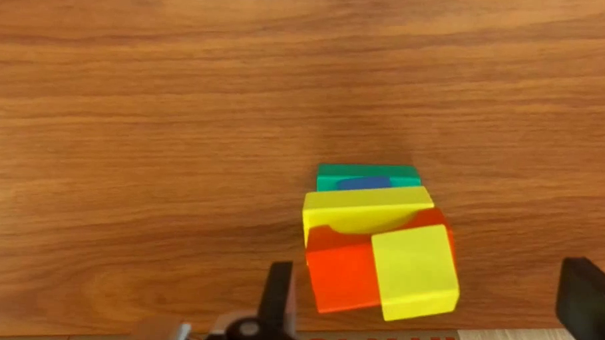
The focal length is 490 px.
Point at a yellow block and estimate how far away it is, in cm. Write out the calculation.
Position in the image: (413, 257)
Endpoints: (409, 229), (423, 315)
Span in pixels = sqrt((423 - 409)**2 + (315 - 229)**2) = 87 px
Physical span ~ 3.9 cm
Distance from the camera = focal length * physical span / span in pixels = 490 * 3.9 / 87 = 22.0 cm
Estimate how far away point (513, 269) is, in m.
0.35
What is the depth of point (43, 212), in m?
0.34
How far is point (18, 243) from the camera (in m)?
0.34
